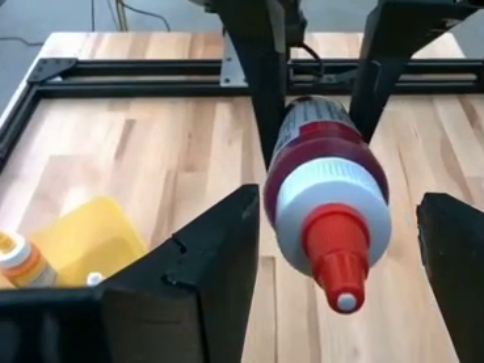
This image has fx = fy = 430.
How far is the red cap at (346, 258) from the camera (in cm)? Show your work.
True size ≈ 1.2 cm
Endpoints: (308, 258), (367, 258)
Size in the image = 367 - 308 = 59 px
Distance = focal length · true size / size in the image = 430 · 1.2 / 59 = 8.7 cm
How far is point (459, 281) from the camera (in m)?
0.083
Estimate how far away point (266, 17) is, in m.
0.148
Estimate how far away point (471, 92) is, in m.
0.716
